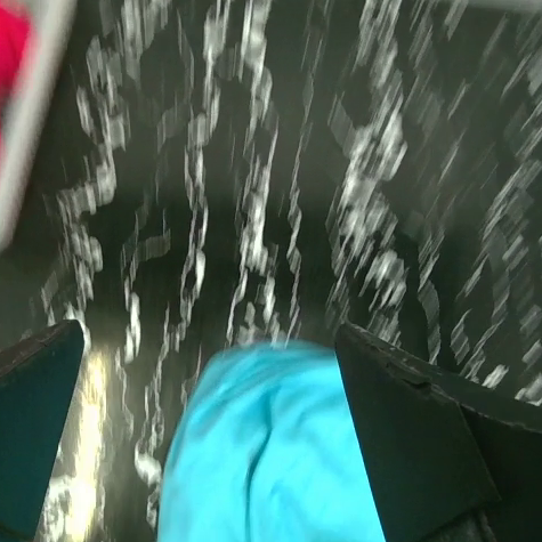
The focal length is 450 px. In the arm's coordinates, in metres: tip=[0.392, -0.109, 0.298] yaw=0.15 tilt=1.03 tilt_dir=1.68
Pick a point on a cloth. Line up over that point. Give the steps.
Cloth: pixel (265, 472)
Where the gripper would land: (190, 346)
Error right in the picture ≈ 0.069 m
Error up in the picture ≈ -0.111 m
Picture right, in the arm's axes = (cos(yaw), sin(yaw)) = (cos(0.15), sin(0.15)) = (0.989, 0.149)
Picture up, in the arm's axes = (-sin(yaw), cos(yaw)) = (-0.149, 0.989)
Move = error right · picture right + error up · picture up = 0.069 · (0.989, 0.149) + (-0.111) · (-0.149, 0.989) = (0.085, -0.099) m
Target = tip + move = (0.392, -0.109) + (0.085, -0.099) = (0.477, -0.208) m
Length of the move = √(0.085² + (-0.099)²) = 0.130 m
Lined up before the move (within 0.02 m)? 0.130 ≥ 0.02, so no
